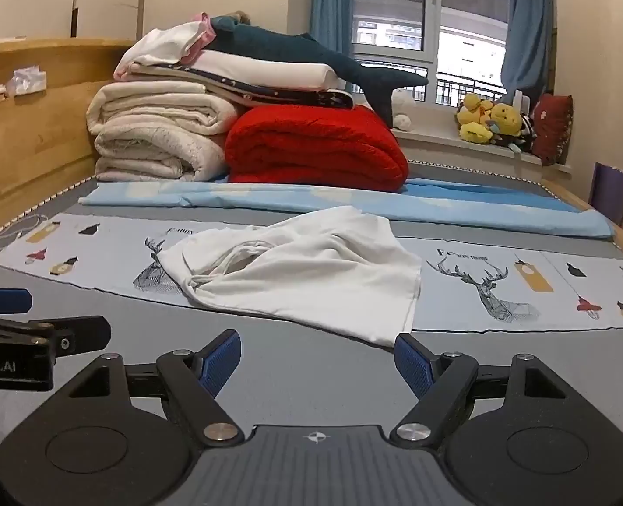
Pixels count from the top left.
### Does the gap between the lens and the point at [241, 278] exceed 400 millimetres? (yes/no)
yes

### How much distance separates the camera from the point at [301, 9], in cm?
141.2 centimetres

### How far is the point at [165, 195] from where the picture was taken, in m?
0.874 metres

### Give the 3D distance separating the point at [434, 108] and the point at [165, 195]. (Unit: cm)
177.5 centimetres

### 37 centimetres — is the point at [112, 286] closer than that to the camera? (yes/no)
no

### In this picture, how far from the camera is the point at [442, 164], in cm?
137.5 centimetres

